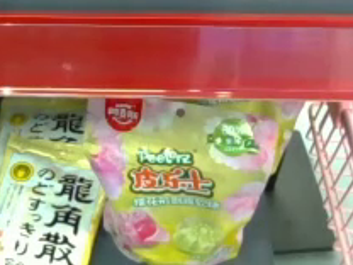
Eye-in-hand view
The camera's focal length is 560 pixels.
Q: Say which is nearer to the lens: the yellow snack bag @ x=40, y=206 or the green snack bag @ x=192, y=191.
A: The green snack bag.
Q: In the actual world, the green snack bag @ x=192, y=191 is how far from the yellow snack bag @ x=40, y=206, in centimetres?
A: 19.0 cm.
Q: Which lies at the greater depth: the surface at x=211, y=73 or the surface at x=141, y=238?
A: The surface at x=141, y=238.
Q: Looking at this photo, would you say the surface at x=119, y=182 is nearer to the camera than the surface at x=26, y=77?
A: No.
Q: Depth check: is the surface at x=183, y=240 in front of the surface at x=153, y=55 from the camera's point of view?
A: No.
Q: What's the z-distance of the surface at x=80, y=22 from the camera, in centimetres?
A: 24.1 cm.
